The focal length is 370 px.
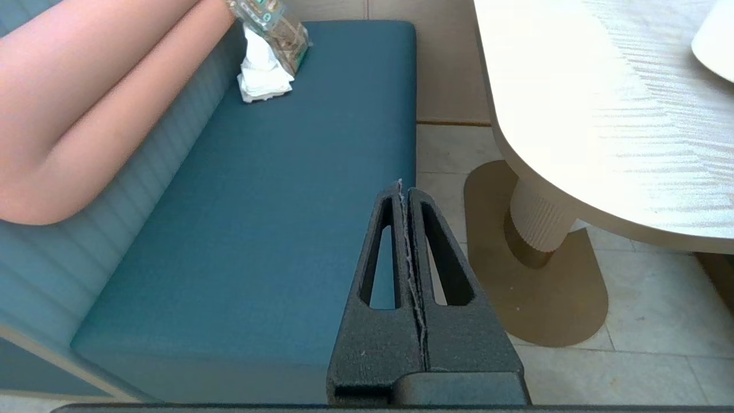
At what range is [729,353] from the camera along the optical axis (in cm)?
96.1

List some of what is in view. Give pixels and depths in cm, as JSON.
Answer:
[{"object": "bench seat", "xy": [258, 229], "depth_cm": 70.7}, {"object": "table", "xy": [602, 144], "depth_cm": 38.0}]

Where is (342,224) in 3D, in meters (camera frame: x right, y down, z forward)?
(-0.045, 0.033, 0.707)

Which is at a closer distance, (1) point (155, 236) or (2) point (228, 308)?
(2) point (228, 308)

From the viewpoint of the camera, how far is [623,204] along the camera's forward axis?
0.325 meters

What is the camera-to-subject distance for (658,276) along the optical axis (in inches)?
43.66

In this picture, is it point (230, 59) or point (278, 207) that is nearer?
point (278, 207)

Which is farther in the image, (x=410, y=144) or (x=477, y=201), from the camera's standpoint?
(x=477, y=201)

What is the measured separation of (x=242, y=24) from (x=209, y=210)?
61.2 cm

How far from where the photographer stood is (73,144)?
533 millimetres

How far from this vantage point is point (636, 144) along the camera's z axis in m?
0.379

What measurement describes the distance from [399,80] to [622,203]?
0.826m

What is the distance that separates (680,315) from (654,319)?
3.01 inches

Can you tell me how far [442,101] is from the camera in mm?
1644

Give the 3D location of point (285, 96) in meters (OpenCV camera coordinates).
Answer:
(-0.221, -0.302, 1.021)

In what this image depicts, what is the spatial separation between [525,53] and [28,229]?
0.755 m

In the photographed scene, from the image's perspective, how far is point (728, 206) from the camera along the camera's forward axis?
322 millimetres

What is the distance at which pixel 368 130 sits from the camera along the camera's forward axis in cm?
90.0
